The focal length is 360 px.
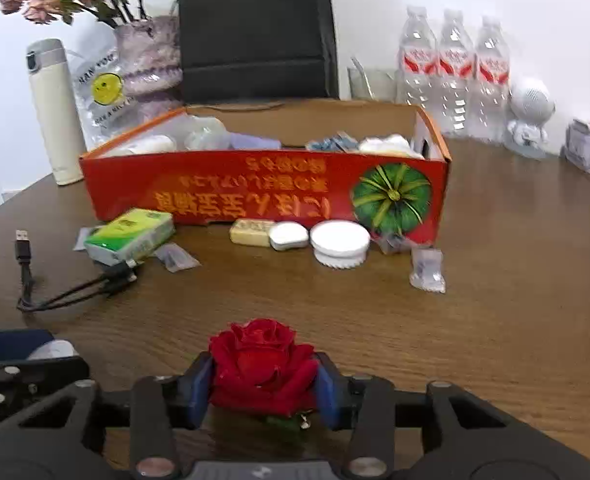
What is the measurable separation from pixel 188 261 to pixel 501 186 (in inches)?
14.08

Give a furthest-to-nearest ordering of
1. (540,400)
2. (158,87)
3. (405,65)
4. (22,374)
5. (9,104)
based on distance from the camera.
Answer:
(9,104)
(158,87)
(405,65)
(540,400)
(22,374)

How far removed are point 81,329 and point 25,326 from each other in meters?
0.056

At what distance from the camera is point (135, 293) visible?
23.4 cm

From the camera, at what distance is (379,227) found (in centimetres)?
26.9

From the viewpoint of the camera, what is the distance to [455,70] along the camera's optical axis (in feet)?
1.617

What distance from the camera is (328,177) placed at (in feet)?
0.846

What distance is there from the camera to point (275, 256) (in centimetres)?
26.4

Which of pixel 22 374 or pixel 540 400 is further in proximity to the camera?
pixel 540 400

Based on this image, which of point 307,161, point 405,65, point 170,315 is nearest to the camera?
point 170,315

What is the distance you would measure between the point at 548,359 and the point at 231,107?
463 millimetres

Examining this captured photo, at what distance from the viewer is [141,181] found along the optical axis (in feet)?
0.978

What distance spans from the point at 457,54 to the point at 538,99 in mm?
149

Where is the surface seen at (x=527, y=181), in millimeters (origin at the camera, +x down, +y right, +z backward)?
(-85, 308, -404)

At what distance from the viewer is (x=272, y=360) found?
0.123m

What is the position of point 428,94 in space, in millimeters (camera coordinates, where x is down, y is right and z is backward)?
(-244, 224, -539)

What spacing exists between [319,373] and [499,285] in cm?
17.8

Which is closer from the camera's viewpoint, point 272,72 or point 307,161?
point 307,161

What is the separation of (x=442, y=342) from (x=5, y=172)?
1.432m

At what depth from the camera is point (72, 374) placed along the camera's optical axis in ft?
0.481

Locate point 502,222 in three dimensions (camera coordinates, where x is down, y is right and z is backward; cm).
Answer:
(-2.1, 19.8, -30.3)

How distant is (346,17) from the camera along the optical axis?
545 millimetres

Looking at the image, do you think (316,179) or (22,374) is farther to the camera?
(316,179)
